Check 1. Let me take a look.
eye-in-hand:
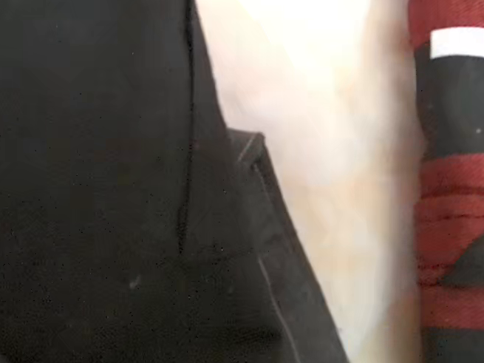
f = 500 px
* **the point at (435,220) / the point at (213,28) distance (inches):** 3.4
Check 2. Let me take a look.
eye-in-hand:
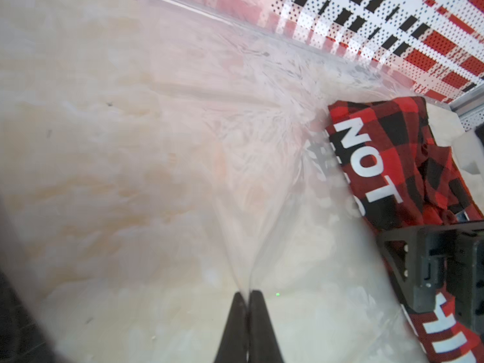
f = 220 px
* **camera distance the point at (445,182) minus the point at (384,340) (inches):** 2.4
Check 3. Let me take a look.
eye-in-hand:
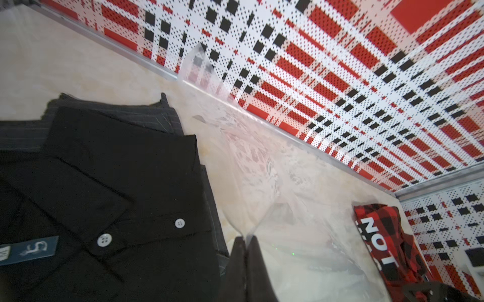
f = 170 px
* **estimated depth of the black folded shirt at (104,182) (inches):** 8.1
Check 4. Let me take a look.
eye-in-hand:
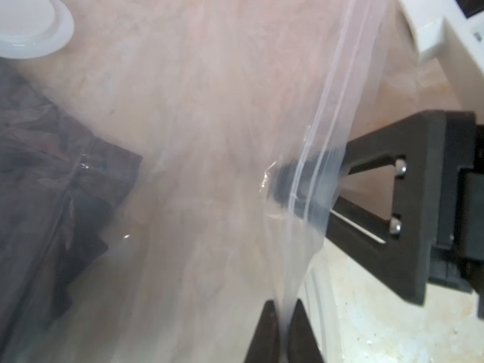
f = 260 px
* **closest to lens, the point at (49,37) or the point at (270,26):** point at (49,37)
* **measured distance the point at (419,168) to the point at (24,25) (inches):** 8.9
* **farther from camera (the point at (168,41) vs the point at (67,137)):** point at (168,41)
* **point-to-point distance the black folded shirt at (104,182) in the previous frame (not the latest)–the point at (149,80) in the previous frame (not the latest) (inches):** 8.9
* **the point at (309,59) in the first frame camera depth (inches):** 6.5
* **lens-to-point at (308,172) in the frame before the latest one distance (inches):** 18.0
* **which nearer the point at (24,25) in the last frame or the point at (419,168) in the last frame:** point at (419,168) in the last frame
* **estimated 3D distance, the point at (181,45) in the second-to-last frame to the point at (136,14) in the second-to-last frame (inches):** 3.7
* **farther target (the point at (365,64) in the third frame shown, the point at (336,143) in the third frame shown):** point at (336,143) in the third frame shown
